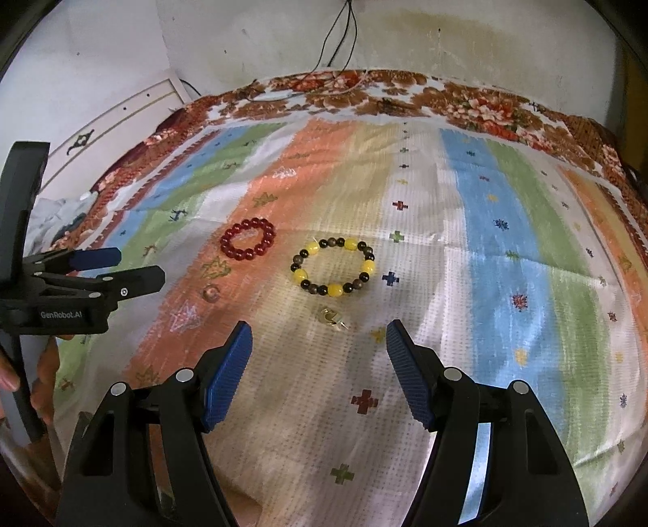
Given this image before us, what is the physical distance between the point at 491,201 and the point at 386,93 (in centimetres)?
55.4

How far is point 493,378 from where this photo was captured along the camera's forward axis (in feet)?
0.504

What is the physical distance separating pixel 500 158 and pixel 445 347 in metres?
0.440

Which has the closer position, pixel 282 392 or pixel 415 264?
pixel 282 392

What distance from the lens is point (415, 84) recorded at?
0.616m

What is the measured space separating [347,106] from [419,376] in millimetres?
731

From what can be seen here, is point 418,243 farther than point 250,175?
No

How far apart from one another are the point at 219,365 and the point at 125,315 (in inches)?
9.88

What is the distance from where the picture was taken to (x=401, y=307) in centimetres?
21.0

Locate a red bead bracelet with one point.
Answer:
(248, 244)

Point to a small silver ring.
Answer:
(211, 292)

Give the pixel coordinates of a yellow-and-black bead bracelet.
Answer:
(332, 268)

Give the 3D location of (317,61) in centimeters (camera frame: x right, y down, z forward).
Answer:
(-2.2, -78.6, 72.6)

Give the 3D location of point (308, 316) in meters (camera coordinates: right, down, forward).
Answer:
(-0.014, 0.046, 0.218)

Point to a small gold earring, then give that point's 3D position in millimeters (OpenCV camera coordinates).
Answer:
[332,318], at (8, 46, 214)

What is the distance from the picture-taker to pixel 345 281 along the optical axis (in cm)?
23.7

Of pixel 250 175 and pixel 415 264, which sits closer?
pixel 415 264

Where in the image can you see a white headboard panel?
[121, 118]

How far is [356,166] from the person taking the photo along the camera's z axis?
380 mm

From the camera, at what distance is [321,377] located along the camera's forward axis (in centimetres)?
18.0

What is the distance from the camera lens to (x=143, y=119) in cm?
73.4

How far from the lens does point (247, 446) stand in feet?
0.472
